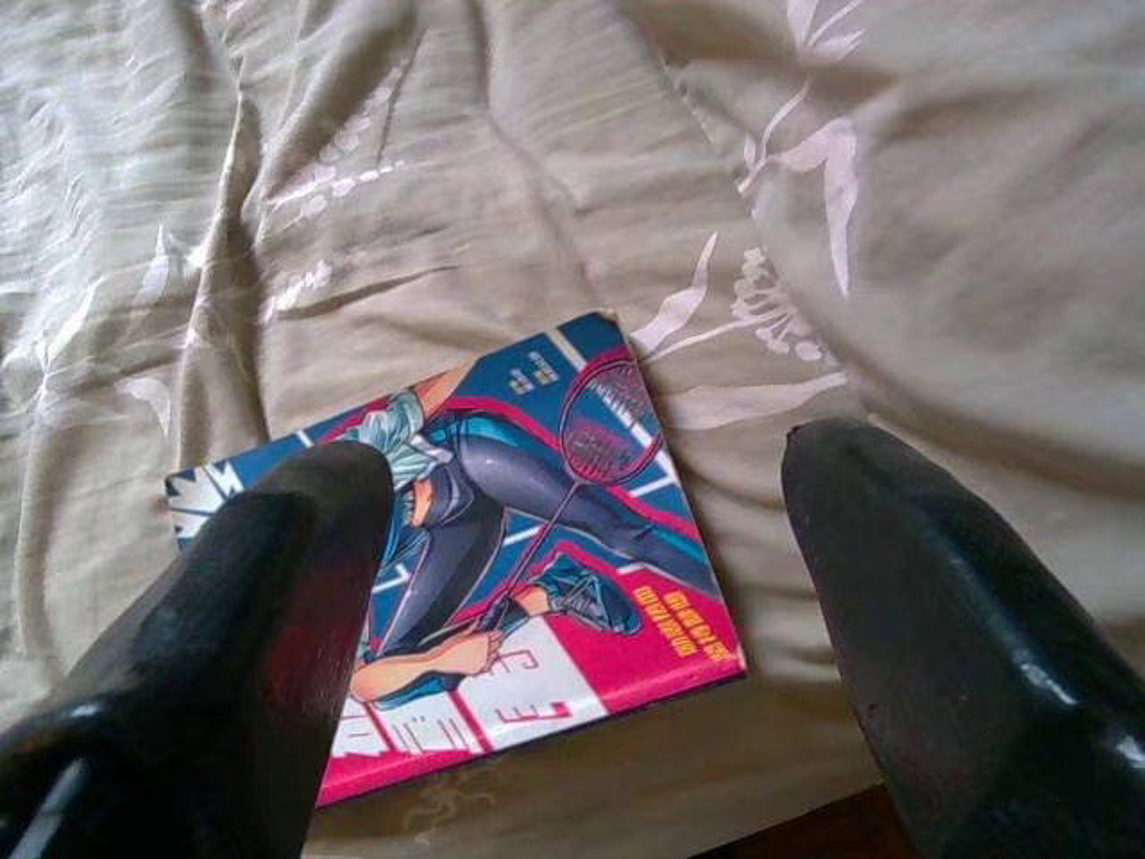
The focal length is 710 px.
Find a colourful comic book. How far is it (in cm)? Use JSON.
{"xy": [546, 600], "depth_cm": 26.9}
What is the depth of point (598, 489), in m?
0.276
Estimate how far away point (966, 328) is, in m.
0.207
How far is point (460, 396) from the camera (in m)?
0.295
